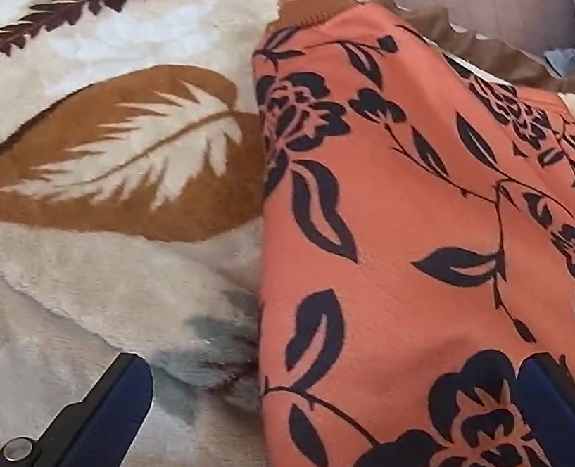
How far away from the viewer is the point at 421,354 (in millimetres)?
112

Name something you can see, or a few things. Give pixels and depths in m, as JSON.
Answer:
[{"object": "cream leaf-patterned blanket", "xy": [52, 171], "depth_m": 0.165}, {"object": "orange garment", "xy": [439, 277], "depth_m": 0.125}]

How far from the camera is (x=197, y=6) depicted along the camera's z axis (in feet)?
0.81

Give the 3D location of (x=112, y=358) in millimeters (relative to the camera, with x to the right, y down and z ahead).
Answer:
(-61, 42, 136)

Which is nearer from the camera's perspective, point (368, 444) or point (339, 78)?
point (368, 444)

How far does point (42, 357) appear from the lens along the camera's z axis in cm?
12.8

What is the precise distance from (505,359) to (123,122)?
0.612 ft

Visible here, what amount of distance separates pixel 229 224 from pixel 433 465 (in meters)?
0.12

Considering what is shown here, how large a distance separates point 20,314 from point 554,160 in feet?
0.86

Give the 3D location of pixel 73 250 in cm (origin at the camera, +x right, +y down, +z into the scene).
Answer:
(-7.9, 0.6, 14.6)

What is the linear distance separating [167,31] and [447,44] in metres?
0.21

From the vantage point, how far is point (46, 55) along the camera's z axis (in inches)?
7.89

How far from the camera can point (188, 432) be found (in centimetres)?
13.1

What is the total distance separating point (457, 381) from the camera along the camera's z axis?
0.357 feet

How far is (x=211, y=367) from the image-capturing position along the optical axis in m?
0.14

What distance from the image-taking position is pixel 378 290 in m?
0.12

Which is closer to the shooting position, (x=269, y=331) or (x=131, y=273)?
(x=269, y=331)
